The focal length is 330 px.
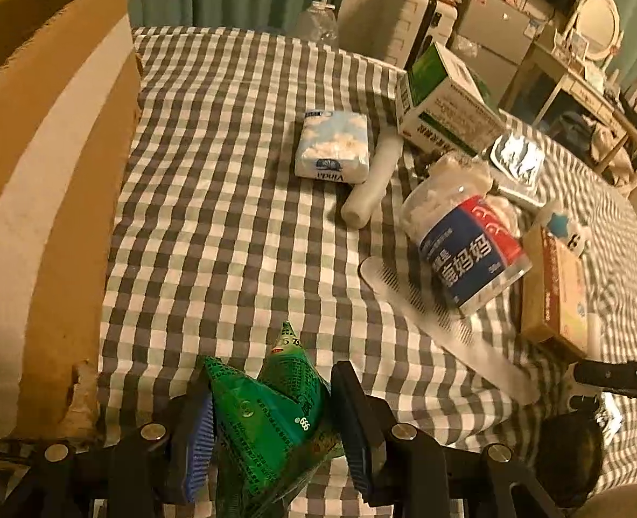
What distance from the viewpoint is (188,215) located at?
0.200m

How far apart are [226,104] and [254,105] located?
2.4cm

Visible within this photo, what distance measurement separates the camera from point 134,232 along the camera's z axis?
18.5cm

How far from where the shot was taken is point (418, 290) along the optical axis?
8.33 inches

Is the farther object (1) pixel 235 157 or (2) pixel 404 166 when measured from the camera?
(2) pixel 404 166

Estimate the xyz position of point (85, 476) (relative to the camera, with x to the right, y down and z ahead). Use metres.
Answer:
(-0.054, 0.052, 0.052)

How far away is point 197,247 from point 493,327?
20.5cm

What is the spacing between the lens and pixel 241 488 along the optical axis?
0.082 m

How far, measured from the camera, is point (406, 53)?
1264 millimetres

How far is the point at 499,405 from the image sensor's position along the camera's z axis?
0.562ft

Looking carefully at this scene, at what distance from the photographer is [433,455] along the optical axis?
0.218 ft

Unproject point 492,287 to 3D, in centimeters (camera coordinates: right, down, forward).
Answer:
(10.2, 1.5, 17.4)

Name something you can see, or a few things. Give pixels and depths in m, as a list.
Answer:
- cotton-swab tub (467, 246): 0.181 m
- tissue pack (333, 146): 0.222 m
- green snack packet (271, 434): 0.091 m
- white tube (370, 186): 0.231 m
- foil blister (518, 159): 0.312 m

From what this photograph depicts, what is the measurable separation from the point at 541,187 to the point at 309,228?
28.8 centimetres

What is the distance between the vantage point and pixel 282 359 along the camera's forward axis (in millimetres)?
118

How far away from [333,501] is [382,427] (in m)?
0.092

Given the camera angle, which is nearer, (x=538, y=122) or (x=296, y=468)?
(x=296, y=468)

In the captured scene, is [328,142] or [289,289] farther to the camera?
[328,142]
